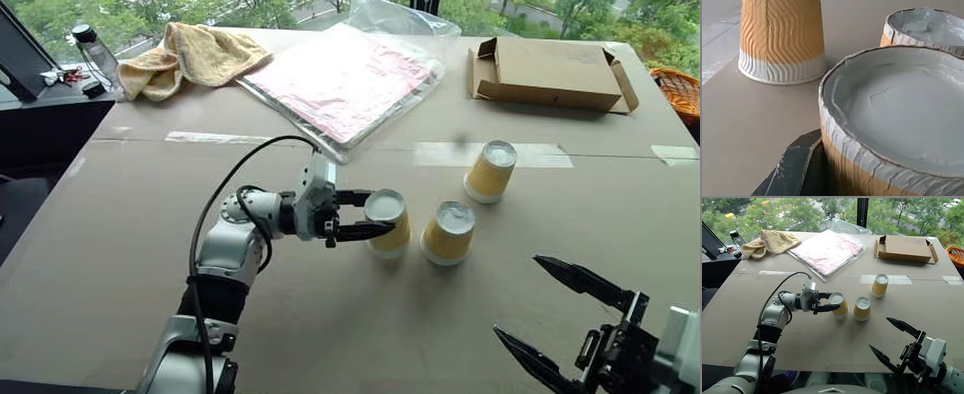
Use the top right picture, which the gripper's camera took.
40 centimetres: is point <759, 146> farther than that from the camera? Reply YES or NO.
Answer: NO
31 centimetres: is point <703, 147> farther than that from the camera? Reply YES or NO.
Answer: NO
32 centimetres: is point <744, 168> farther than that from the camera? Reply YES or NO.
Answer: NO
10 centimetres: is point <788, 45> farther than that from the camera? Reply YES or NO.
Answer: YES
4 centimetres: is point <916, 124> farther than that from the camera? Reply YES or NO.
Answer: YES
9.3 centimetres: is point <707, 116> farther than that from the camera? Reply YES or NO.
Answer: YES
